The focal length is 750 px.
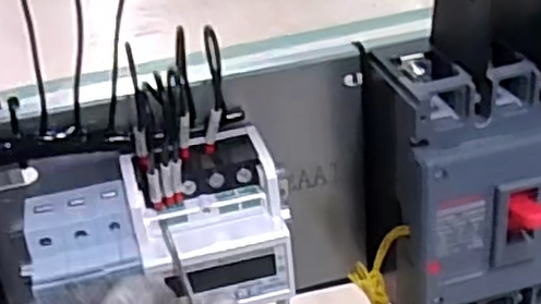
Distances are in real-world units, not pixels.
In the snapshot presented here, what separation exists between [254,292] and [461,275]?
11.4 cm

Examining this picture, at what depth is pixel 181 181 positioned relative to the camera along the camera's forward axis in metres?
0.379

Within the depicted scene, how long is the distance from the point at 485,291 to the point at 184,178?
0.181 metres

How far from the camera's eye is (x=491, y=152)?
377 millimetres

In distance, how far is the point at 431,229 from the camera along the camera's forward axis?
0.388 meters

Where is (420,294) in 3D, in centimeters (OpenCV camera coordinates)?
(8.3, 8.0, 41.6)

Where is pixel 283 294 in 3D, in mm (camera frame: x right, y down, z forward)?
(7, 75, 392)

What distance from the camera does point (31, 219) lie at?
37.4 cm

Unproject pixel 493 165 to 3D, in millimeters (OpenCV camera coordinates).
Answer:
(112, 7, 380)

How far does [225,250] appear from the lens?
37.2 centimetres

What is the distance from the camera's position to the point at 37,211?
1.256 ft

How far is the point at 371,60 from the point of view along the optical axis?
0.409 metres

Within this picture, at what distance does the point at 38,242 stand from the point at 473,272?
0.230 meters

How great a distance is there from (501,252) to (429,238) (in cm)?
4.3

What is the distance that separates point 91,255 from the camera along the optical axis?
370mm

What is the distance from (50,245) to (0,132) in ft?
0.211

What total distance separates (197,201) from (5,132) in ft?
0.341

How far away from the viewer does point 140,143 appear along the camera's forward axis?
388mm
